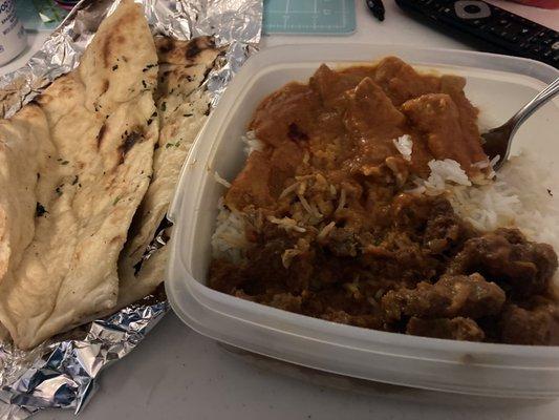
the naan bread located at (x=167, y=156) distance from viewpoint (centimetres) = 40
